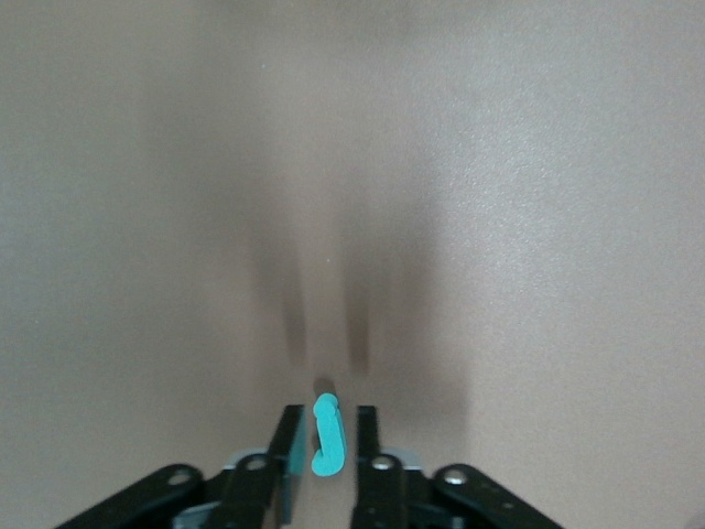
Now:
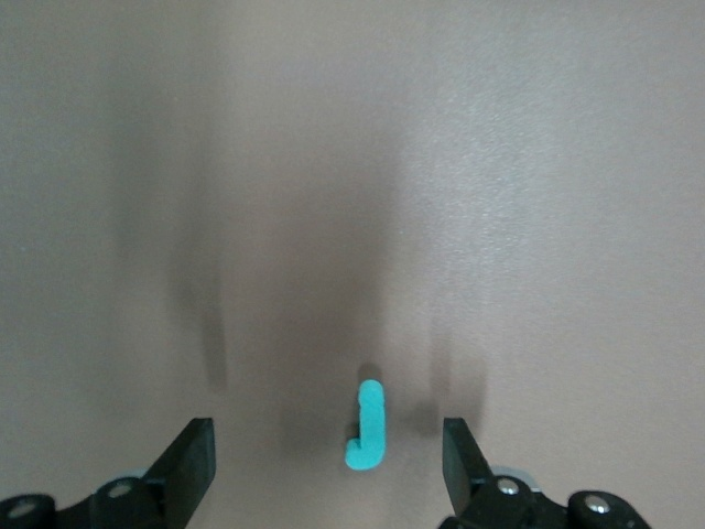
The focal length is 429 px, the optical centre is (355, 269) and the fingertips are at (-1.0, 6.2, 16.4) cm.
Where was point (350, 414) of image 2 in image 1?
[312, 427]
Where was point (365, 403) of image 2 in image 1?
[320, 416]
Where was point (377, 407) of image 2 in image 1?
[331, 417]
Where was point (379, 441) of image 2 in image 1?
[338, 447]
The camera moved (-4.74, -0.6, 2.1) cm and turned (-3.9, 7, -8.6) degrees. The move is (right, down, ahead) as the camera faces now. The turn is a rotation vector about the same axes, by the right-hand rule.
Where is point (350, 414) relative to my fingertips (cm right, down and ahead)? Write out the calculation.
Same point in image 1: (312, 427)
Lens distortion: small
Corrected for the turn = (312, 427) rotated by (3.9, -7, 8.6) degrees = (239, 386)
Shift in x = 239 - 350 = -111 px
Pixels from centre = 239 - 355 = -116 px
Depth = (focal length × move right - pixels from centre × move ahead) / shift = (429 × (-4.74) - (-116) × 2.1) / (-111) = (-2033.46 - (-243.6)) / (-111) = -1789.86 / (-111) = 16.1 cm
Right of the camera = (x - centre x) × depth / focal length = (350 - 355) × 16.1 / 429 = -0.2 cm
Down from the camera = (y - centre y) × depth / focal length = (414 - 269) × 16.1 / 429 = 5.4 cm
From the fingertips = (right, down, depth) - fingertips = (-0.2, 5.4, 16.1) - (-1.0, 6.2, 16.4) = (0.8, -0.8, -0.3) cm
Is that point where the fingertips would close? yes
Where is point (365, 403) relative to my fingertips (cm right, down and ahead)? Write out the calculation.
Same point in image 1: (320, 416)
Lens distortion: small
Corrected for the turn = (320, 416) rotated by (3.9, -7, 8.6) degrees = (248, 376)
Shift in x = 248 - 365 = -117 px
Pixels from centre = 248 - 355 = -107 px
Depth = (focal length × move right - pixels from centre × move ahead) / shift = (429 × (-4.74) - (-107) × 2.1) / (-117) = (-2033.46 - (-224.7)) / (-117) = -1808.76 / (-117) = 15.5 cm
Right of the camera = (x - centre x) × depth / focal length = (365 - 355) × 15.5 / 429 = 0.4 cm
Down from the camera = (y - centre y) × depth / focal length = (403 - 269) × 15.5 / 429 = 4.8 cm
From the fingertips = (right, down, depth) - fingertips = (0.4, 4.8, 15.5) - (-1.0, 6.2, 16.4) = (1.4, -1.4, -0.9) cm
Is that point where the fingertips would close? maybe
